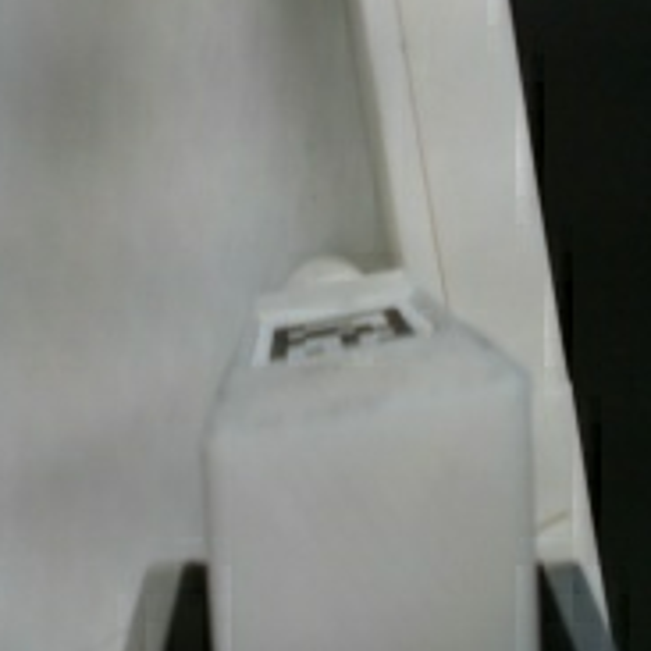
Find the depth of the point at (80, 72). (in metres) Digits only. 0.136
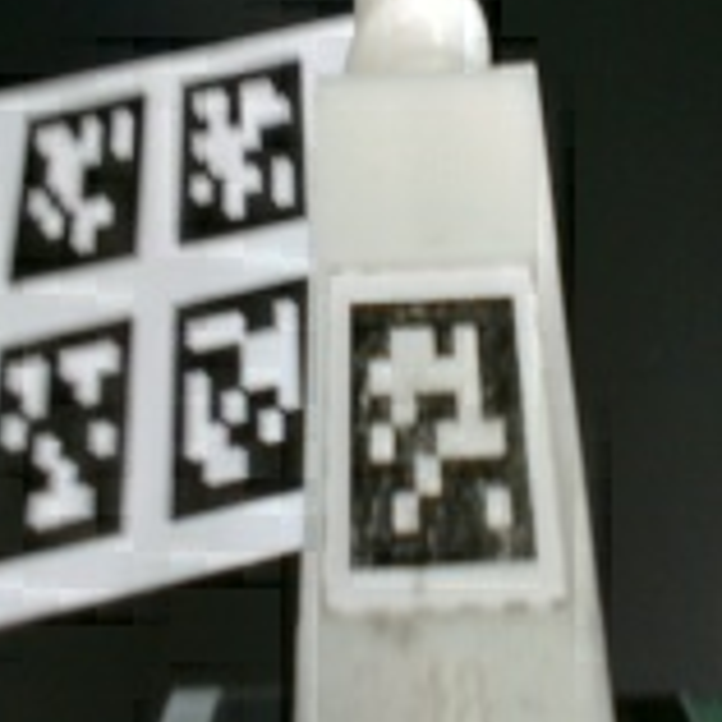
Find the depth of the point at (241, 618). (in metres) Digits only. 0.211
